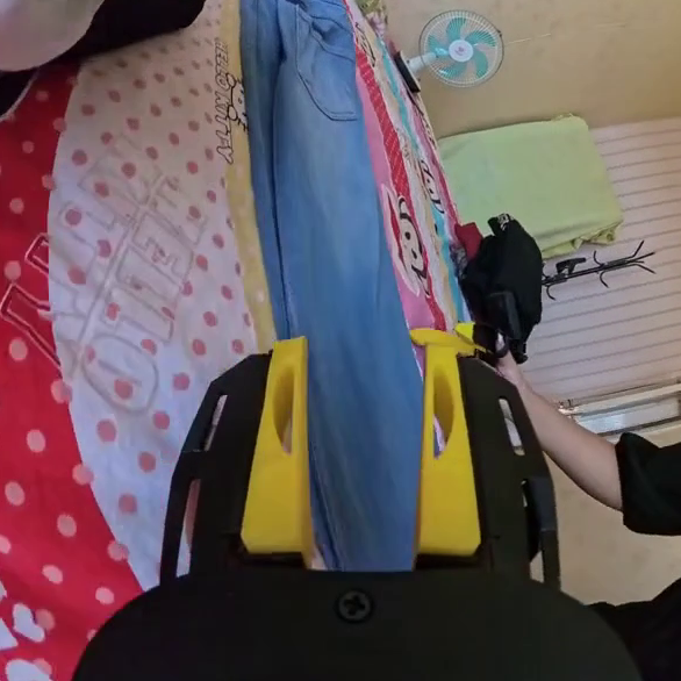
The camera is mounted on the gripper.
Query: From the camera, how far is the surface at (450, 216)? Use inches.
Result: 40.0 in
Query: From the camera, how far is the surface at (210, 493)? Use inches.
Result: 2.8 in
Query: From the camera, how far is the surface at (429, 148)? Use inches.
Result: 44.1 in
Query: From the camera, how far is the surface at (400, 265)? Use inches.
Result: 20.0 in
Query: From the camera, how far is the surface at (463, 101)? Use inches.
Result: 64.4 in
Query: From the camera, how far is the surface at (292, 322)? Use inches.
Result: 8.6 in
